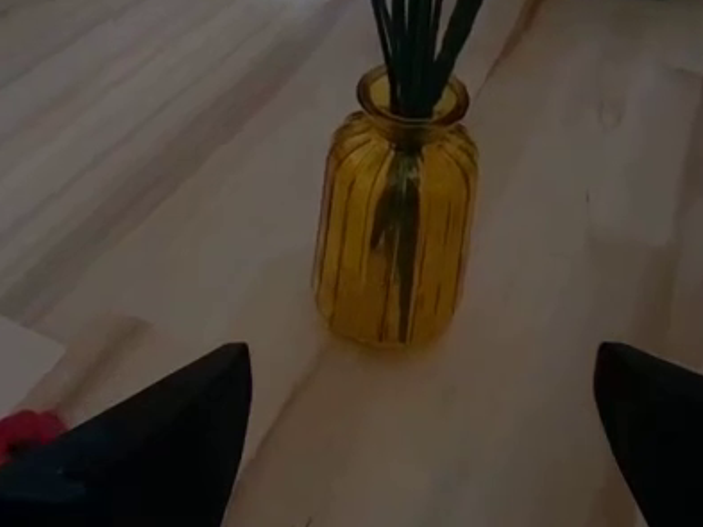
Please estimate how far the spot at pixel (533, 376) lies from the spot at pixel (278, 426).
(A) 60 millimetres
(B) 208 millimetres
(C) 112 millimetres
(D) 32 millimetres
(C)
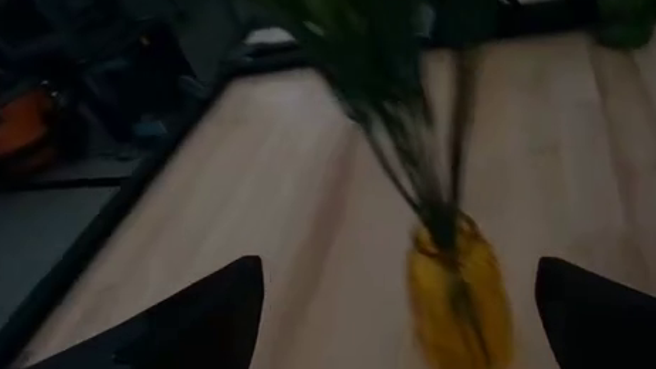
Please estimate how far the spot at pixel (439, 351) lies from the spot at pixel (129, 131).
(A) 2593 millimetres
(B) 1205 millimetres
(A)
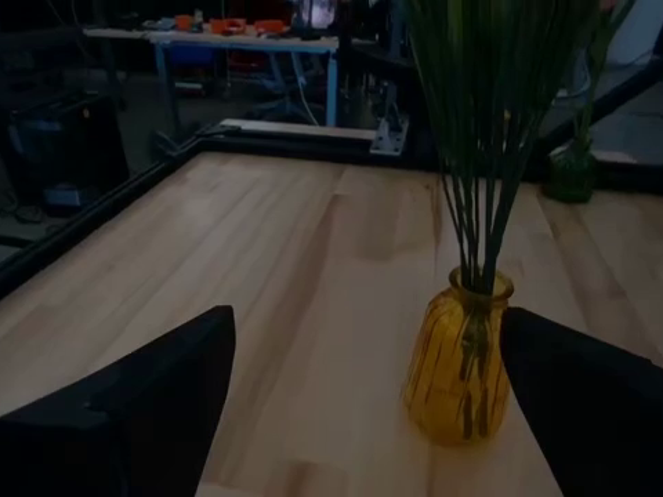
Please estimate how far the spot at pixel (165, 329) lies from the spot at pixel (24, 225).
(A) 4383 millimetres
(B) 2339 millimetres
(B)
